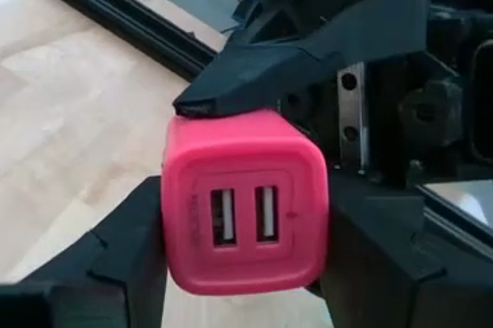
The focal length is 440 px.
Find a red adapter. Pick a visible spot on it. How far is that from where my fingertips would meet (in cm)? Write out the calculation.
Where the fingertips would meet: at (235, 190), depth ≈ 11.0 cm
Red adapter: at (243, 170), depth ≈ 8.4 cm
Forward = object depth − fingertip depth = 8.4 − 11.0 = -2.6 cm
Right of the fingertips ≈ -0.1 cm
Down from the fingertips ≈ -0.8 cm
Straight-line distance = √(forward² + right² + down²) = √((-2.6)² + (-0.1)² + (-0.8)²) = 2.7 cm
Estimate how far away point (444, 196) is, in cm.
56.4
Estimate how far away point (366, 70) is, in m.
0.15
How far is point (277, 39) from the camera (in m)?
0.14
